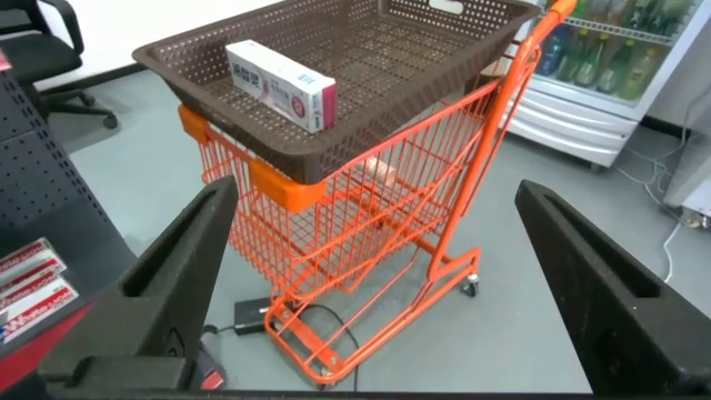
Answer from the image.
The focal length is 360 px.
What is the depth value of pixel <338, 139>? It's about 0.341 meters away.
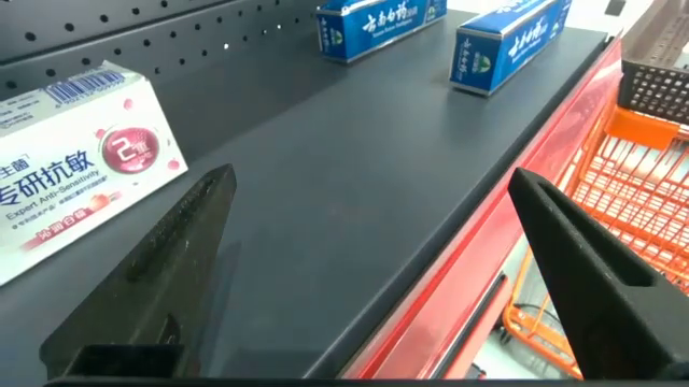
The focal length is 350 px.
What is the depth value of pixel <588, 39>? It's about 0.345 meters away.
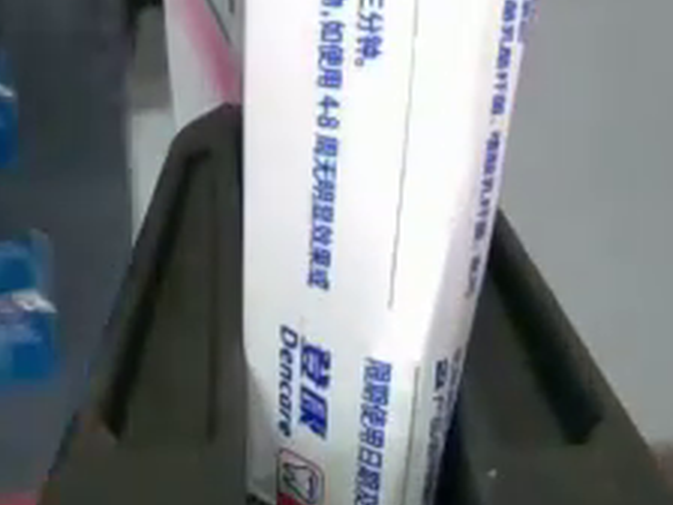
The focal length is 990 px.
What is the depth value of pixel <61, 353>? It's about 0.385 meters away.
